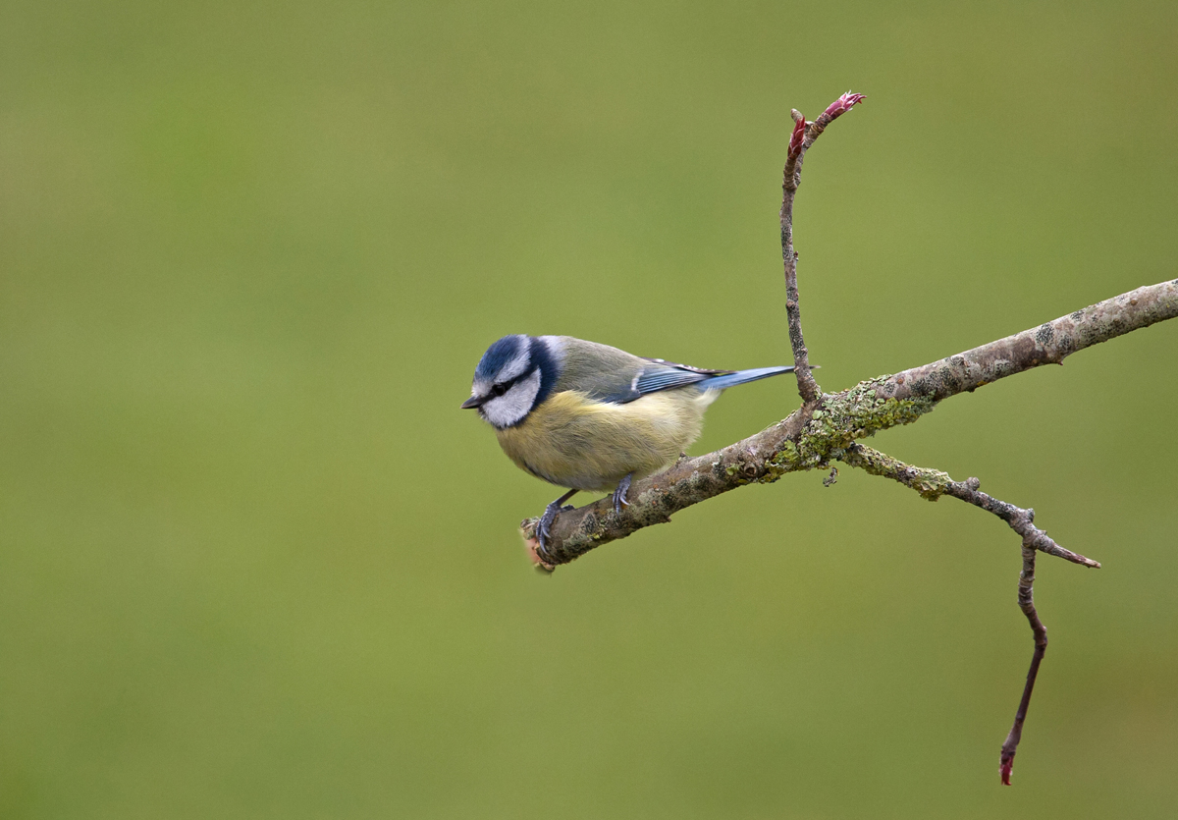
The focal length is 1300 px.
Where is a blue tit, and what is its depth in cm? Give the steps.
Position in the image: (591, 410)
Opposite edges: (461, 406), (791, 370)
Size in the image = √((791 − 461)² + (406 − 370)²) = 332 px
Real size ≈ 13.1 cm
Distance = focal length × real size / size in the image = 1300 × 13.1 / 332 = 51.3 cm
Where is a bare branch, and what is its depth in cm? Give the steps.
Position in the image: (850, 420)
Opposite edges: (530, 543), (1176, 289)
Size in the image = √((1176 − 530)² + (543 − 289)²) = 694 px
Real size ≈ 20.1 cm
Distance = focal length × real size / size in the image = 1300 × 20.1 / 694 = 37.7 cm
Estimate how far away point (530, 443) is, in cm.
51.2
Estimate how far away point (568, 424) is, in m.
0.51
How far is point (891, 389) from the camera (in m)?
0.37
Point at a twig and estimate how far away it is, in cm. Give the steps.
Position in the image: (1026, 576)
Opposite edges: (861, 444), (1009, 784)
Size in the image = √((1009 − 861)² + (784 − 444)²) = 371 px
Real size ≈ 10.4 cm
Distance = focal length × real size / size in the image = 1300 × 10.4 / 371 = 36.4 cm
